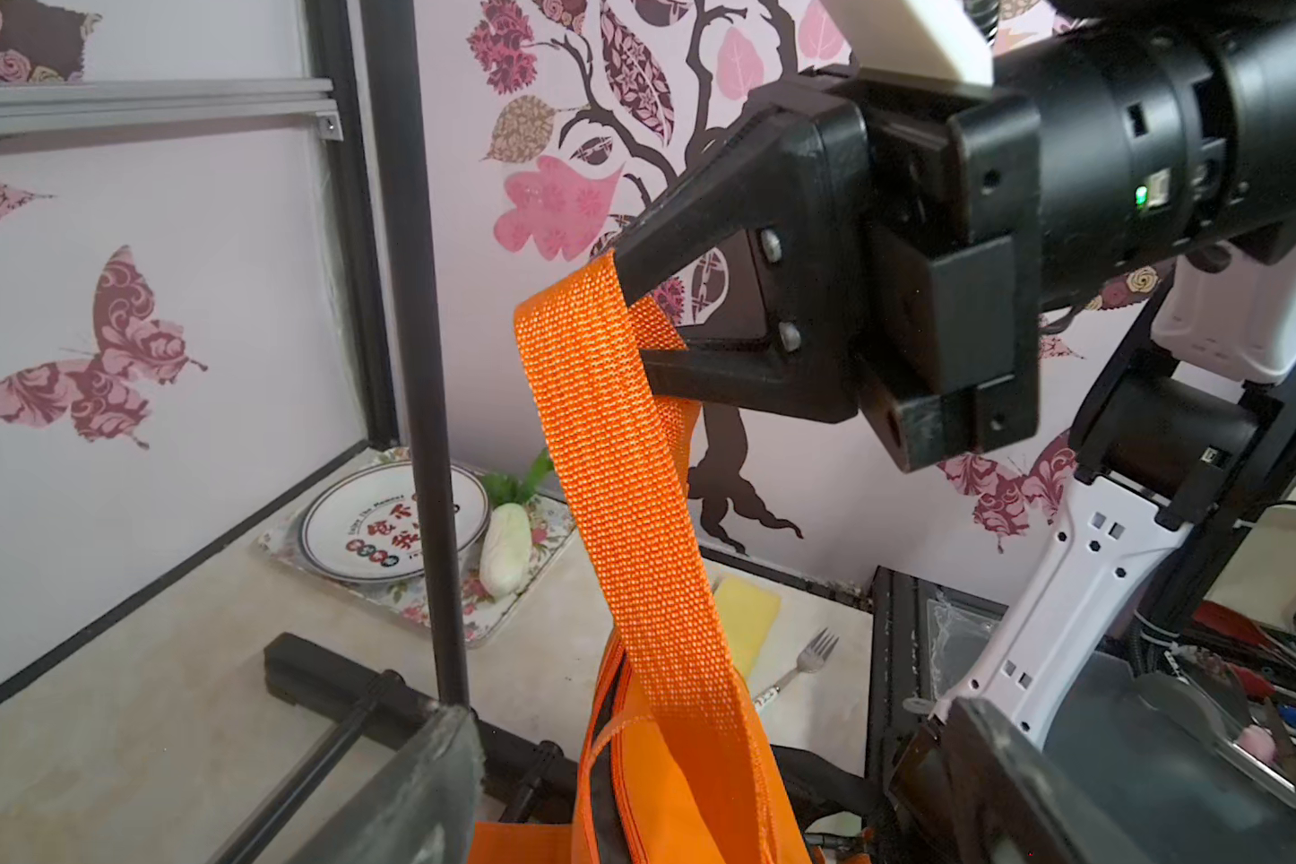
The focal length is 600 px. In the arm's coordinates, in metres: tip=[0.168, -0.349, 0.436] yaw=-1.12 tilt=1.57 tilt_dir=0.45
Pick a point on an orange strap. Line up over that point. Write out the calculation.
Orange strap: at (617, 435)
Going straight down, the gripper lands: below the image
Offset right in the image ≈ -0.023 m
Offset up in the image ≈ 0.063 m
Image right, in the arm's axes = (cos(yaw), sin(yaw)) = (cos(-1.12), sin(-1.12)) = (0.436, -0.900)
Image up, in the arm's axes = (-sin(yaw), cos(yaw)) = (0.900, 0.436)
Move = offset right * image right + offset up * image up = -0.023 * (0.436, -0.900) + 0.063 * (0.900, 0.436) = (0.047, 0.048) m
New position = tip + move = (0.168, -0.349) + (0.047, 0.048) = (0.215, -0.301) m
Length of the move = sqrt(0.047^2 + 0.048^2) = 0.067 m
Lined up already (within 0.02 m)? 0.067 >= 0.02, so no
